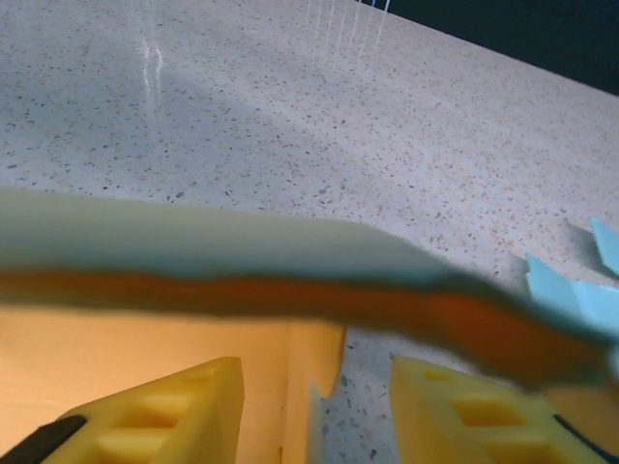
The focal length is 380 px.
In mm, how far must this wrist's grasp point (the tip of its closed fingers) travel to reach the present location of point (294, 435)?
52

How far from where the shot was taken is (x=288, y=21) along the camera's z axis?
40.8 centimetres

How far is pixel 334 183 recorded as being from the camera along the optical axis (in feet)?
0.80

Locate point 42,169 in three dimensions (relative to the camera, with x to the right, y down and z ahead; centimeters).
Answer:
(-15.4, -3.8, 21.4)

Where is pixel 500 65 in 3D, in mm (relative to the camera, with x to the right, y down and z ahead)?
(211, -190, 418)

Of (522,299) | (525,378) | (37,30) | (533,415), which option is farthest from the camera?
(37,30)

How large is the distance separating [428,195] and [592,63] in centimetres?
31.6

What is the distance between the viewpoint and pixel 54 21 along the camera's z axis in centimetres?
33.1

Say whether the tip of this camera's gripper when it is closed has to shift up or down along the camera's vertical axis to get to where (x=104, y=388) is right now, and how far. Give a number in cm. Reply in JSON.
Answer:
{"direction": "down", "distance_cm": 2.1}

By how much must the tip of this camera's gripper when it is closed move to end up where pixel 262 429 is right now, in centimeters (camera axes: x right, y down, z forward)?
(-1.9, 3.5, 4.2)

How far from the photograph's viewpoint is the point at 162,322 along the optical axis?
0.15m

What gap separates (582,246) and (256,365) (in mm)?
222

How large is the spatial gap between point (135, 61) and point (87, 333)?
24.9 centimetres

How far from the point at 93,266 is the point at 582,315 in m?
0.25

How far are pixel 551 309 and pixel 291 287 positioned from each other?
0.14 metres

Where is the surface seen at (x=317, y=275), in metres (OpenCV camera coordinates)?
(0.003, 0.019, 0.181)

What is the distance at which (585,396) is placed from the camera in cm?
16.0

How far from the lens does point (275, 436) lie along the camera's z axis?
0.440 feet

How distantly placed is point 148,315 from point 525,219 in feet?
0.77

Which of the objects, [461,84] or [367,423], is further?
[461,84]

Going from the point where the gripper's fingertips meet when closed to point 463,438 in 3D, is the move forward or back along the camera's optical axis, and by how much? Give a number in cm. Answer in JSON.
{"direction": "back", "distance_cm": 3.6}

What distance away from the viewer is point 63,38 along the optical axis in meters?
0.31

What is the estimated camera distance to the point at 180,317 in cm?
15.6

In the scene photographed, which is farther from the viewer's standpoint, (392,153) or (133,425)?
(392,153)

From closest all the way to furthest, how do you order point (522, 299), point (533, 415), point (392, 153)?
point (533, 415), point (522, 299), point (392, 153)

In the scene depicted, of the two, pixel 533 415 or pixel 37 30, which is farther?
pixel 37 30

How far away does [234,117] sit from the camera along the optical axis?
276 mm
